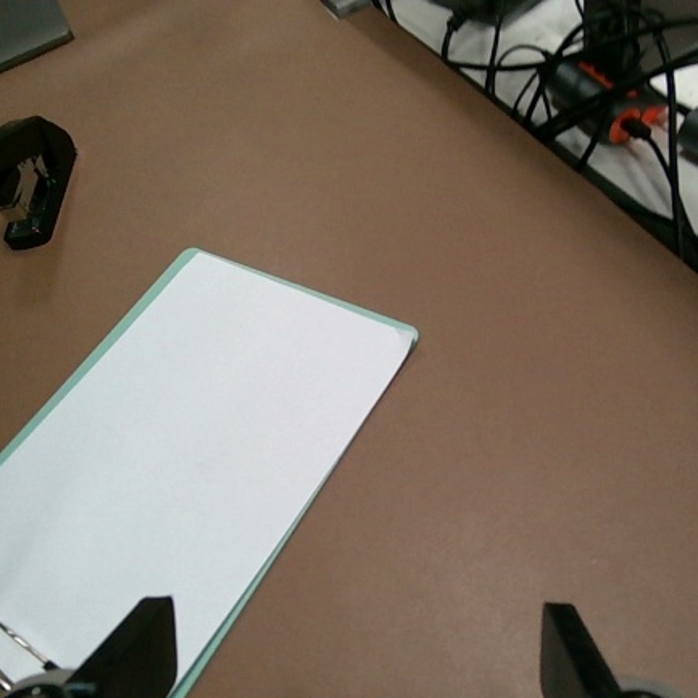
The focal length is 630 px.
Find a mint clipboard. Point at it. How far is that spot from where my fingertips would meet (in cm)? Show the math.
Where the fingertips would meet: pixel (364, 616), depth ≈ 16.4 cm
Mint clipboard: pixel (173, 463), depth ≈ 39.9 cm
Forward = object depth - fingertip depth = 39.9 - 16.4 = 23.5 cm
Right of the fingertips ≈ -13.8 cm
Down from the fingertips ≈ -1.3 cm
Distance = sqrt(forward^2 + right^2 + down^2) = sqrt(23.5^2 + (-13.8)^2 + (-1.3)^2) = 27.3 cm
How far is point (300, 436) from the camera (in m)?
0.39
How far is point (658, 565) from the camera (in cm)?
31.7
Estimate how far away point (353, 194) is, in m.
0.51
